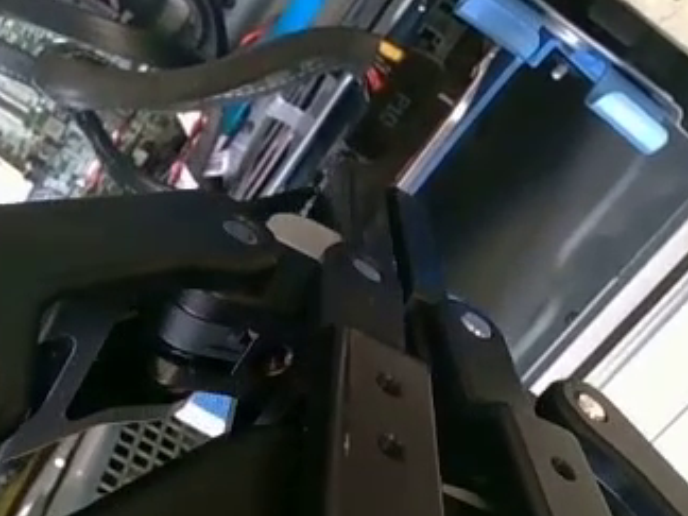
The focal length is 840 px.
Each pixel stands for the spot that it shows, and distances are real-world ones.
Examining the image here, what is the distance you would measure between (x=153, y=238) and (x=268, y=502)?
3.7 cm

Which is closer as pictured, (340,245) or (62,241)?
(62,241)

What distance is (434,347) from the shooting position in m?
0.119

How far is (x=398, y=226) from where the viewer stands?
5.76 inches

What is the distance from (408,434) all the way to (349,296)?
30mm

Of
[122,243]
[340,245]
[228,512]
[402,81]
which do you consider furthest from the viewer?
[402,81]

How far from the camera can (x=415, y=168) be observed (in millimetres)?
177

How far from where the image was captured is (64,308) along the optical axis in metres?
0.089

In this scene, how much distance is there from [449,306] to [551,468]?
38mm

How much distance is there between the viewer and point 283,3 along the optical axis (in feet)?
0.984

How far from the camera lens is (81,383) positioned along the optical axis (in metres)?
0.104

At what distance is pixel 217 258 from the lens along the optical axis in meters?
0.106

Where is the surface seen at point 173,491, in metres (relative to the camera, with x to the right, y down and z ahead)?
(-0.016, 0.022, 0.078)

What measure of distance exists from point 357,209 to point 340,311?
4.4 cm

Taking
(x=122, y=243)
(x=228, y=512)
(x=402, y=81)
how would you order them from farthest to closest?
(x=402, y=81), (x=122, y=243), (x=228, y=512)

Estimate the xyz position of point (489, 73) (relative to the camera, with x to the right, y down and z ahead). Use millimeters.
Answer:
(31, -40, 180)

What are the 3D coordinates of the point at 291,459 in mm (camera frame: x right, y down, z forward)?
(-5, 21, 89)

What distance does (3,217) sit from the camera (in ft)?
0.303

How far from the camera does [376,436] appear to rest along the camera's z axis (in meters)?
0.086

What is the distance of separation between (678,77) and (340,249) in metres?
0.081

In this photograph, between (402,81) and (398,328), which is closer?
(398,328)

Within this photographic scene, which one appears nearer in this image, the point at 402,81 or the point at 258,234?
the point at 258,234
